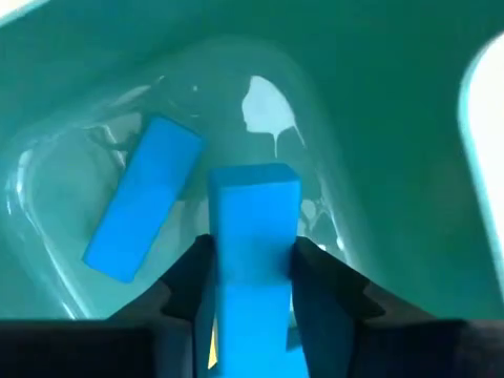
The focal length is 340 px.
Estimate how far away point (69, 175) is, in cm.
15.8
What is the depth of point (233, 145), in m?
0.157
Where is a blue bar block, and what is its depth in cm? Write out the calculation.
Pixel: (170, 146)
Edge pixels: (107, 273), (180, 126)
Apparent size = sqrt((180 - 107)**2 + (273 - 126)**2) = 164 px
Physical size ~ 7.4 cm
Distance from the camera = focal length * physical size / apparent size = 340 * 7.4 / 164 = 15.3 cm
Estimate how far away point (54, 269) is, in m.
0.167
